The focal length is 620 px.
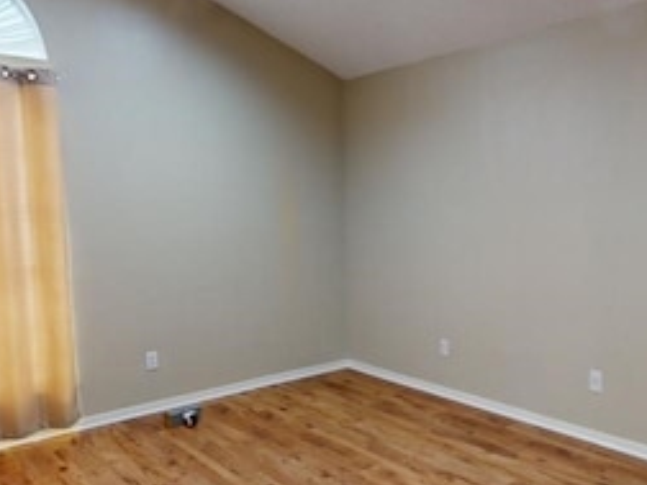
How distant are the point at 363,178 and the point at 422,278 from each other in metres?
0.98

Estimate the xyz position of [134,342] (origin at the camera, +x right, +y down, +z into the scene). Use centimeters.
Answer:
(-113, 64, 416)

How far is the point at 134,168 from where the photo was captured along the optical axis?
4.13 meters

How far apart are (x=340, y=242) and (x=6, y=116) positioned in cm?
239

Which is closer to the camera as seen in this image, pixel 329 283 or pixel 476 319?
pixel 476 319

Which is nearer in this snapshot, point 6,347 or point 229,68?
point 6,347

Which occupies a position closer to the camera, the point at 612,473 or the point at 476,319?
the point at 612,473

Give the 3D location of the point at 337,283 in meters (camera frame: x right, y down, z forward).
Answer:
(0.17, 0.34, 5.07)

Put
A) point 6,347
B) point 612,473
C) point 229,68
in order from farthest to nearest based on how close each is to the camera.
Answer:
point 229,68, point 6,347, point 612,473

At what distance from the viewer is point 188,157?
4308 millimetres

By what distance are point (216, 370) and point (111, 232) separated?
3.83ft

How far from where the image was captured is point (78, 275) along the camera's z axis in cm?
398

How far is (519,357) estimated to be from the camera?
12.0 ft

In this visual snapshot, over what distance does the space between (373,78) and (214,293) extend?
6.41 ft

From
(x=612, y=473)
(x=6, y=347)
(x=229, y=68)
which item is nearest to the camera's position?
(x=612, y=473)

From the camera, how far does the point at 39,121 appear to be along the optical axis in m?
3.78

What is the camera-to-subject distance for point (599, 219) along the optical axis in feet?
10.3

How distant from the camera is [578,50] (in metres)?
3.22

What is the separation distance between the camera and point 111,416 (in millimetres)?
4061

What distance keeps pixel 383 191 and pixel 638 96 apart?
2.07m

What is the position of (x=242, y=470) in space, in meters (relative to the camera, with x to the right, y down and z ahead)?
(-0.37, 1.15, 3.21)

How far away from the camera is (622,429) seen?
3082mm

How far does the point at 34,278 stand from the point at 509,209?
2.77 m
